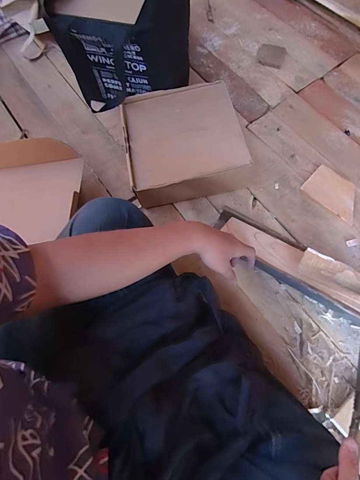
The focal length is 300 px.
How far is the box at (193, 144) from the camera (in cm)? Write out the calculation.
Edges: (126, 156), (243, 132)
Actual size ≈ 28.6 cm
Size in the image = sqrt((243 - 126)^2 + (156 - 132)^2) = 119 px
Distance = focal length * actual size / size in the image = 300 * 28.6 / 119 = 72.1 cm
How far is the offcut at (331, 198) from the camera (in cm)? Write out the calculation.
Edges: (301, 185), (353, 220)
Actual size ≈ 14.6 cm
Size in the image = sqrt((353 - 301)^2 + (220 - 185)^2) = 63 px
Distance = focal length * actual size / size in the image = 300 * 14.6 / 63 = 69.5 cm
